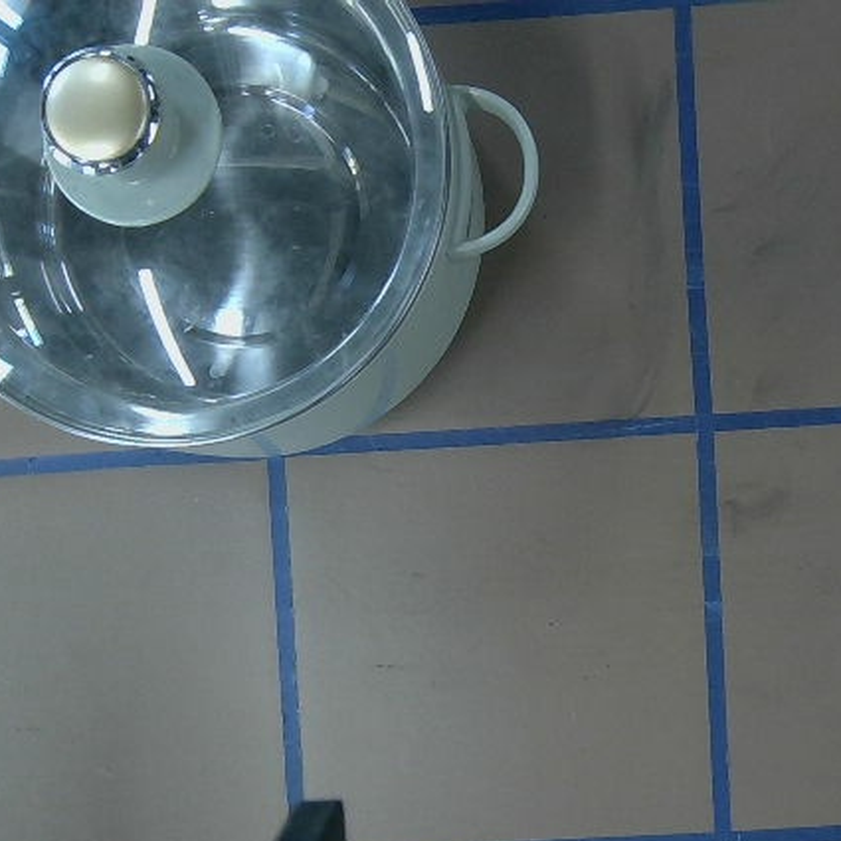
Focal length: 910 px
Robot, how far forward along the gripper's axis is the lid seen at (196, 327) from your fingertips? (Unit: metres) 0.305
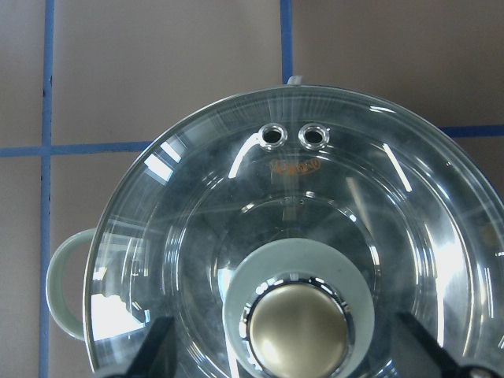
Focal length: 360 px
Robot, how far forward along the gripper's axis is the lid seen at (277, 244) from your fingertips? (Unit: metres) 0.008
